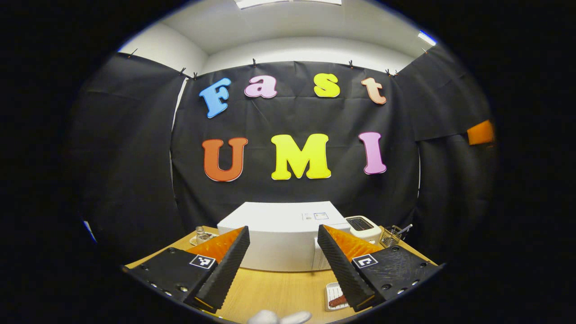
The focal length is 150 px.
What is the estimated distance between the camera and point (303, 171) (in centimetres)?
82.2

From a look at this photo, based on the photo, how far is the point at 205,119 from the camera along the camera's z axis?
2.694 feet

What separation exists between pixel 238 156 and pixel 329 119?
24.24 inches

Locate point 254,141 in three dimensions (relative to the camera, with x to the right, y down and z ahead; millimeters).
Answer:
(-196, -158, 832)

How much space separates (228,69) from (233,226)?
120.3 cm

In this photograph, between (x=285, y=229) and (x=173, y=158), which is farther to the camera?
(x=173, y=158)

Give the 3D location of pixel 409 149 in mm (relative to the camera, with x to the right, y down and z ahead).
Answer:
(804, -113, 685)

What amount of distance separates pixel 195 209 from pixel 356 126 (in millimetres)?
1226

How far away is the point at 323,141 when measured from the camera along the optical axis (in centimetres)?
83.2

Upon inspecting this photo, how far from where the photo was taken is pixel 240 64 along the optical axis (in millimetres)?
870

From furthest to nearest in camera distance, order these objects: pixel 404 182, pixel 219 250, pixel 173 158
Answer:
pixel 173 158 → pixel 404 182 → pixel 219 250

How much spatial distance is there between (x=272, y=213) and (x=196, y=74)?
138.6 cm

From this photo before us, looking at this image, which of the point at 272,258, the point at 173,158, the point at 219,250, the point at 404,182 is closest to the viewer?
the point at 219,250

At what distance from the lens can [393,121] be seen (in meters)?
0.753

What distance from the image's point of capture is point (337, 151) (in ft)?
2.673

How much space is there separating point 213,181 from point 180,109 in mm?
702

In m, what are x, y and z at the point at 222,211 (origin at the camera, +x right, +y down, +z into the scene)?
(-0.396, 0.331, 0.779)

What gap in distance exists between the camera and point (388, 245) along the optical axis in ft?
1.394

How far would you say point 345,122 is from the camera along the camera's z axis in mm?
818

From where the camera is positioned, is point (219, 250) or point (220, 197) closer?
point (219, 250)

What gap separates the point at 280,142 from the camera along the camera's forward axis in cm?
83.5

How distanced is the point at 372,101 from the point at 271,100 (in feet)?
2.341
